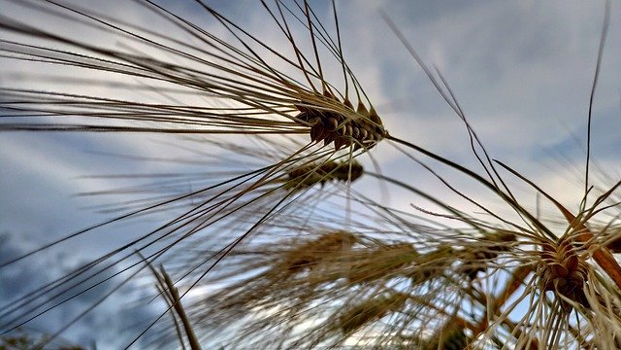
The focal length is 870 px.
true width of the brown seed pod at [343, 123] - 2.1 cm
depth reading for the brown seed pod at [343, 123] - 37.0 cm
